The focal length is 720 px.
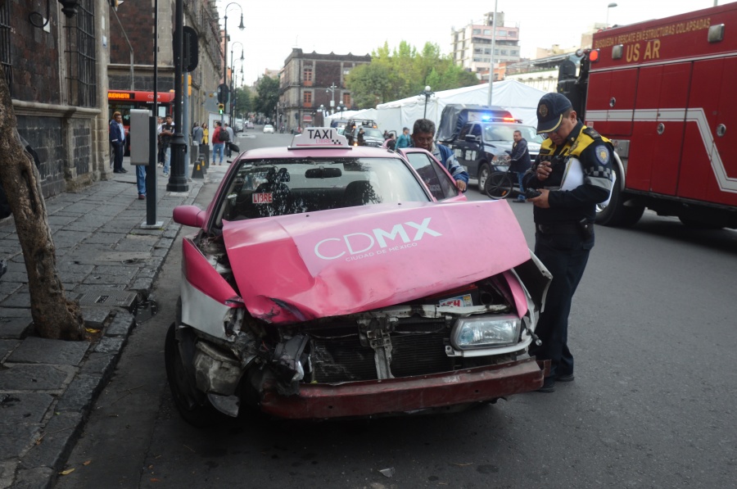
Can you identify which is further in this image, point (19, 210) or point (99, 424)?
point (19, 210)

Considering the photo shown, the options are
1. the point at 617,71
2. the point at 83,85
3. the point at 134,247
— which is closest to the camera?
the point at 134,247

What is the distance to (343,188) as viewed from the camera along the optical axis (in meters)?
5.25

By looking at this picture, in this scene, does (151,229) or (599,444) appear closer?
(599,444)

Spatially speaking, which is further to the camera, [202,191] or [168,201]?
[202,191]

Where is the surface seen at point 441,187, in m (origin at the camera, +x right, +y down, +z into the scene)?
(0.65, -0.51, 6.42)

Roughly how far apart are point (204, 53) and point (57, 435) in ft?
197

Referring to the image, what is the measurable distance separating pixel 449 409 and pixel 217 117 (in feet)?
161

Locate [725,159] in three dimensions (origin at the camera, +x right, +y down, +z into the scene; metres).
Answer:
(4.92, -1.18, 9.93)

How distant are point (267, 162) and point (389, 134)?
24.5m

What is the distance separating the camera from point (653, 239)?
1155cm

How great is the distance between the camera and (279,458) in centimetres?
359

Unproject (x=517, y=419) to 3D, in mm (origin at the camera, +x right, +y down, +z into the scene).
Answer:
(850, 1002, 4113)

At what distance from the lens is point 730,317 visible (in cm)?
657

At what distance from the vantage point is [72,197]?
1370 centimetres

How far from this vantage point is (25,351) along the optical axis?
15.5 feet

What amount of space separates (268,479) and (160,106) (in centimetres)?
3315

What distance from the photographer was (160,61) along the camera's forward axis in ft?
113

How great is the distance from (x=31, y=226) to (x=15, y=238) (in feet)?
15.2

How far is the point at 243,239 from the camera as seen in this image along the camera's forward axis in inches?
162

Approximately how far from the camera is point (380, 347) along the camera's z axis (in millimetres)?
3533

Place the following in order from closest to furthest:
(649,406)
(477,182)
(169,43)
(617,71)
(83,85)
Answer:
1. (649,406)
2. (617,71)
3. (83,85)
4. (477,182)
5. (169,43)

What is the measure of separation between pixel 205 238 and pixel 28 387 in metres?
1.35
